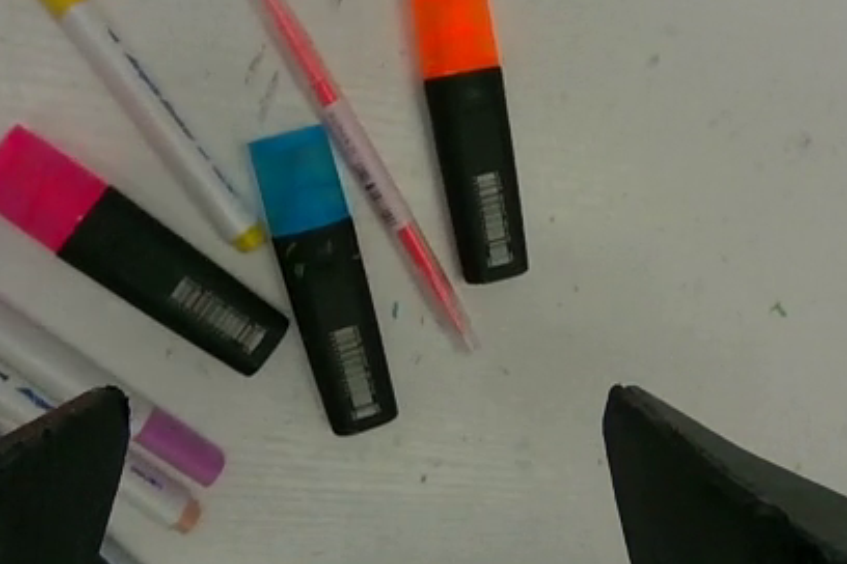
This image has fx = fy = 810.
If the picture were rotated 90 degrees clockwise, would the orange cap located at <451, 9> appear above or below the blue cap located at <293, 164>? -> below
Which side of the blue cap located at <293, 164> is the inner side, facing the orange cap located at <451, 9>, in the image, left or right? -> right
